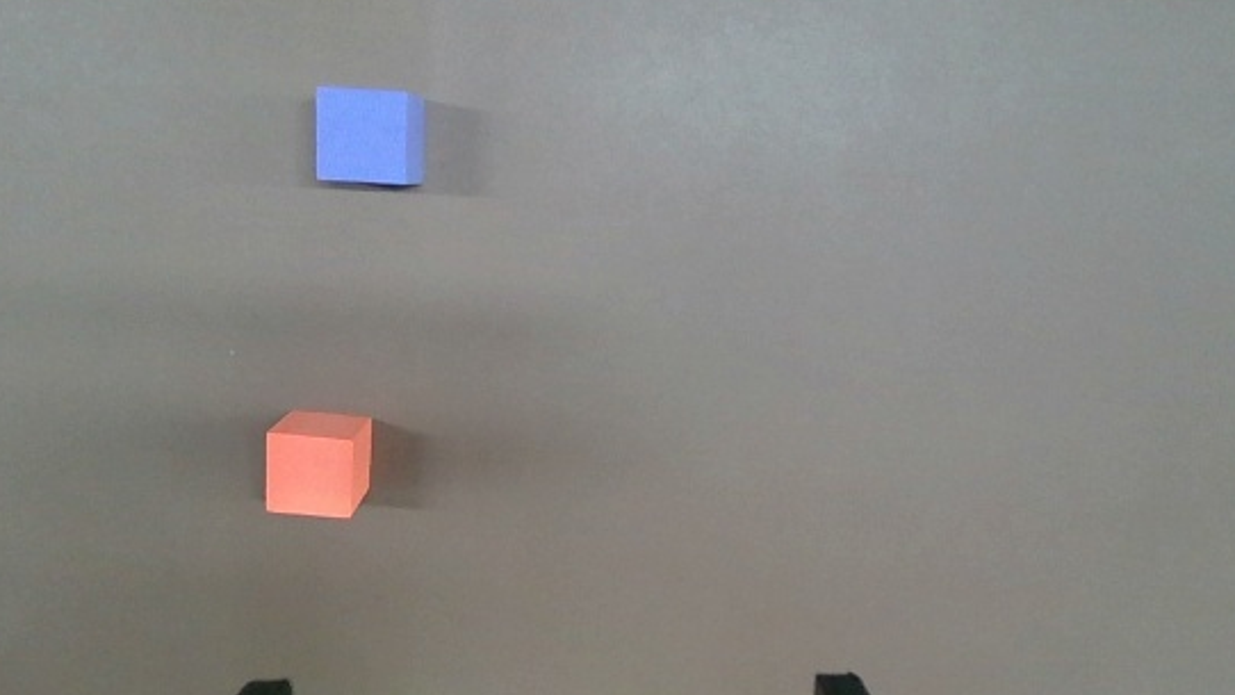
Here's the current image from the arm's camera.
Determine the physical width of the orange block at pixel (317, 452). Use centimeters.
around 7.0 cm

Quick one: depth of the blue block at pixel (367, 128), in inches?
around 22.6 in

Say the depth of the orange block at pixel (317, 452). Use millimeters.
around 627 mm

